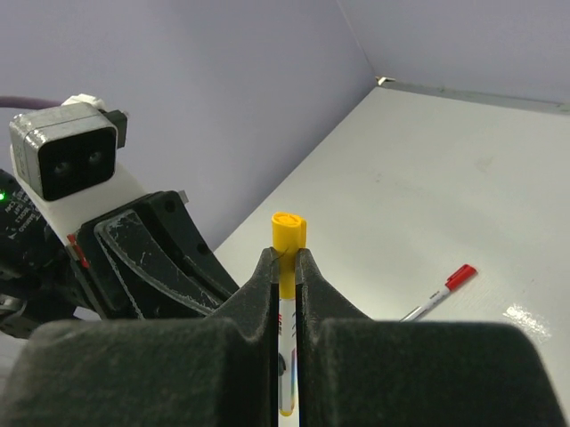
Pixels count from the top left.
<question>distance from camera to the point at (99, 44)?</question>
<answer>0.58 m</answer>
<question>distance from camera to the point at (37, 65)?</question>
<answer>0.56 m</answer>
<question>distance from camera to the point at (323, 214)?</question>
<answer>0.67 m</answer>
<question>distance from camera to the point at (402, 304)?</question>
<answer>0.47 m</answer>
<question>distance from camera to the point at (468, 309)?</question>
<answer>0.42 m</answer>
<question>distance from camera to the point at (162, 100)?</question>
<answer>0.66 m</answer>
